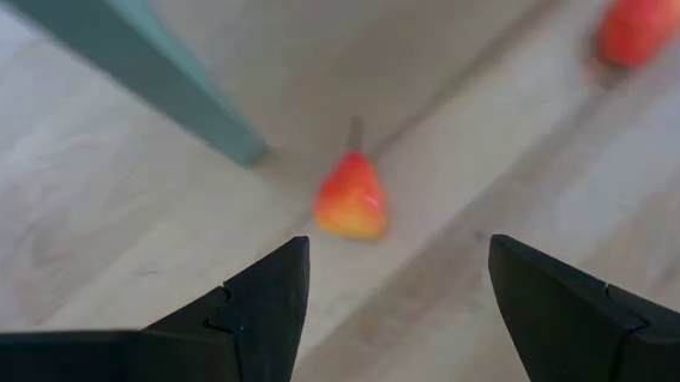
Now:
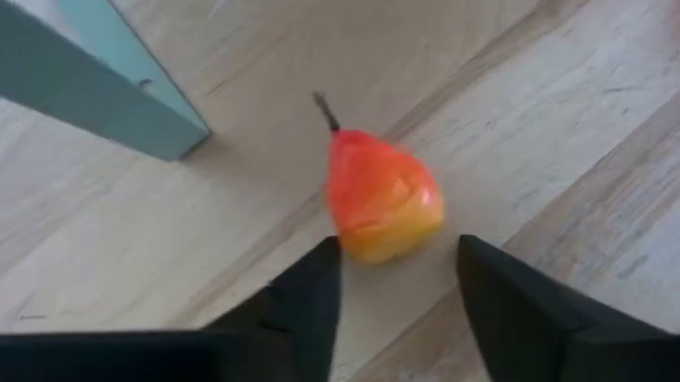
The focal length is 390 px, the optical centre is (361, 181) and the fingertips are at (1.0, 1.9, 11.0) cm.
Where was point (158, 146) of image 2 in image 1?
[232, 150]
